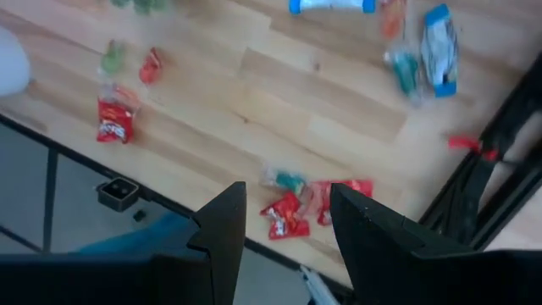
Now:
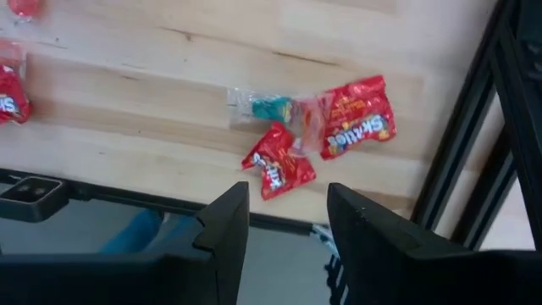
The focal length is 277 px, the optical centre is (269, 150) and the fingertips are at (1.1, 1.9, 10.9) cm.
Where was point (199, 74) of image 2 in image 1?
[247, 145]
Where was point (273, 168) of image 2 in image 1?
[280, 221]
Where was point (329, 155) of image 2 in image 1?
[322, 222]
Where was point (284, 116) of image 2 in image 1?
[296, 190]
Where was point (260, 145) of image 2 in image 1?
[276, 203]
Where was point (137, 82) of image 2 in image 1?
[204, 138]
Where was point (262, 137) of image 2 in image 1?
[279, 199]
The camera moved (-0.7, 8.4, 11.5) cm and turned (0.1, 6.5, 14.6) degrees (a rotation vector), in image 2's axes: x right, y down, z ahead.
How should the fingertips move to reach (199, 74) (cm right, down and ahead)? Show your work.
Same point in image 1: (247, 145)
Lens distortion: small
Corrected for the turn = (247, 145) rotated by (-0.1, -6.5, -14.6) degrees = (215, 155)
Disparity in y = 155 − 74 = 81 px
Pixels from centre = 155 − 150 = 5 px
Depth = (focal length × move down − pixels from centre × move ahead) ÷ disparity = (277 × 8.4 − 5 × 11.5) ÷ 81 = (2326.8 − 57.5) ÷ 81 = 2269.3 ÷ 81 = 28.0 cm
Right of the camera = (x − centre x) × depth ÷ focal length = (199 − 269) × 28.0 ÷ 277 = -7.1 cm
Down from the camera = (y − centre y) × depth ÷ focal length = (74 − 150) × 28.0 ÷ 277 = -7.7 cm
Offset = (right, down, depth) − fingertips = (-7.1, -7.7, 28.0) − (1.1, 1.9, 10.9) = (-8.2, -9.6, 17.1) cm
Between the fingers? no
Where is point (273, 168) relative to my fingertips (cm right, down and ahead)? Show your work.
Same point in image 1: (280, 221)
Lens distortion: small
Corrected for the turn = (280, 221) rotated by (-0.1, -6.5, -14.6) degrees = (266, 220)
Disparity in y = 220 − 168 = 52 px
Pixels from centre = 220 − 150 = 70 px
Depth = (focal length × move down − pixels from centre × move ahead) ÷ disparity = (277 × 8.4 − 70 × 11.5) ÷ 52 = (2326.8 − 805) ÷ 52 = 1521.8 ÷ 52 = 29.3 cm
Right of the camera = (x − centre x) × depth ÷ focal length = (273 − 269) × 29.3 ÷ 277 = 0.4 cm
Down from the camera = (y − centre y) × depth ÷ focal length = (168 − 150) × 29.3 ÷ 277 = 1.9 cm
Offset = (right, down, depth) − fingertips = (0.4, 1.9, 29.3) − (1.1, 1.9, 10.9) = (-0.7, 0.0, 18.4) cm
Between the fingers? no
